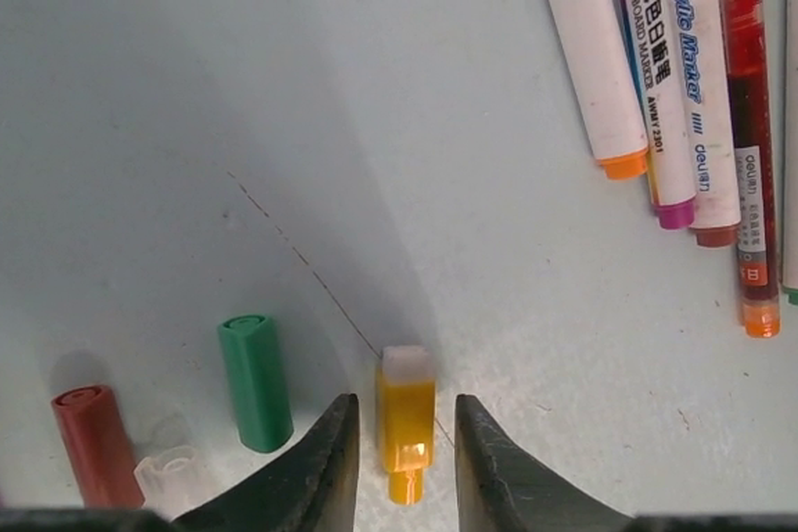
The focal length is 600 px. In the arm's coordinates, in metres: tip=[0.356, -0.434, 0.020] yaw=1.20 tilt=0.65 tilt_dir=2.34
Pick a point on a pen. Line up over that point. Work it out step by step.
Pen: at (595, 76)
Spot straight below the gripper: (407, 404)
Error right in the image ≈ 0.044 m
Error up in the image ≈ 0.077 m
Image right, in the arm's axes = (cos(yaw), sin(yaw)) = (cos(1.20), sin(1.20)) = (0.362, 0.932)
Image up, in the arm's axes = (-sin(yaw), cos(yaw)) = (-0.932, 0.362)
Move = error right · image right + error up · image up = 0.044 · (0.362, 0.932) + 0.077 · (-0.932, 0.362) = (-0.056, 0.069) m
New position = tip + move = (0.356, -0.434) + (-0.056, 0.069) = (0.300, -0.365) m
Length of the move = √((-0.056)² + 0.069²) = 0.089 m
Lined up to begin with (within 0.02 m)? 0.089 ≥ 0.02, so no
